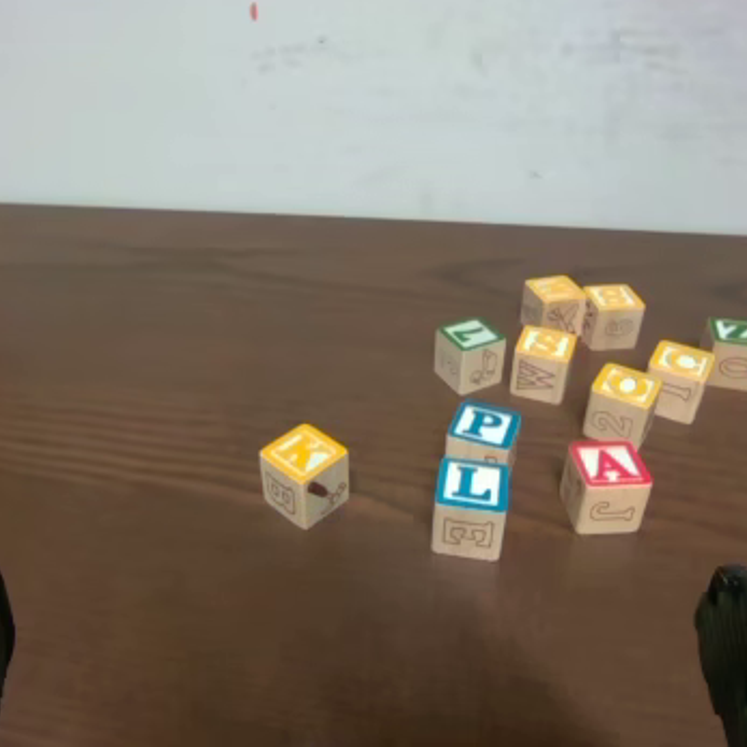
Query: Suppose a bug flipped the camera feed horizontally. Would the yellow-faced cube seen at (618,414) then show up to the left or right of the block seen at (304,459)?
Result: left
Query: Drawing a vertical divider line midway between the yellow-faced cube seen at (618,414) and the block seen at (304,459), which side of it is the block seen at (304,459) on, right or left?
Result: left
